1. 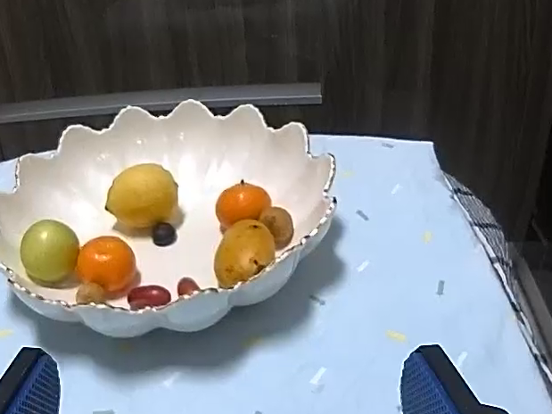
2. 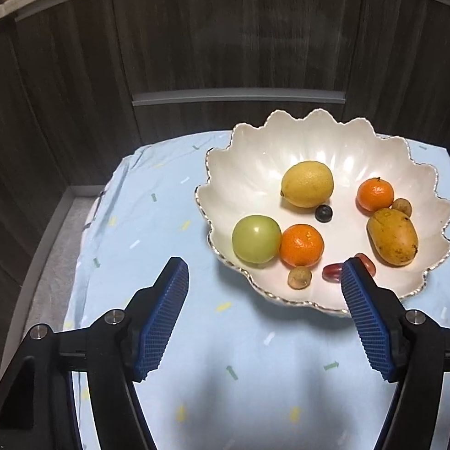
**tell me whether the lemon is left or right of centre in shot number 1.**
left

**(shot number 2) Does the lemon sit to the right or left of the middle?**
right

